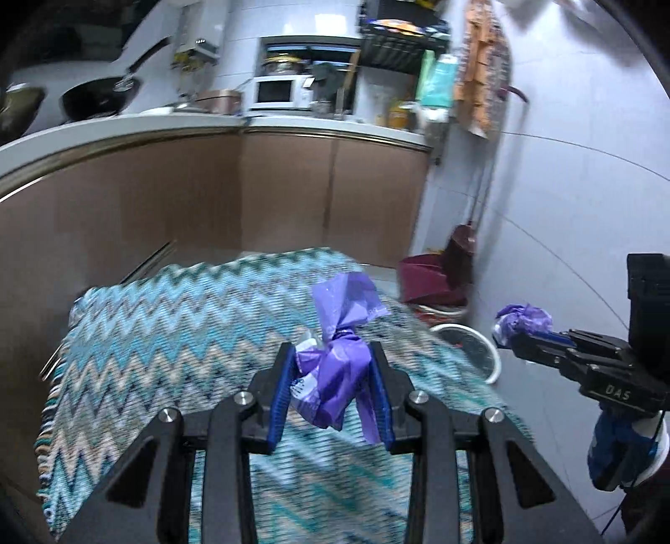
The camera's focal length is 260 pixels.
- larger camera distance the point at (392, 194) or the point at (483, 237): The point at (392, 194).
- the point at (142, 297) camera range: 36.9cm.
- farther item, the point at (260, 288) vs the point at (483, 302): The point at (483, 302).
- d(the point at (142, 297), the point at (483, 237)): 103.2cm.
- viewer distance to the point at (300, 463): 20.6cm.
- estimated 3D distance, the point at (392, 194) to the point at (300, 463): 116.3cm.
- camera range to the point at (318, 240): 130.5cm.
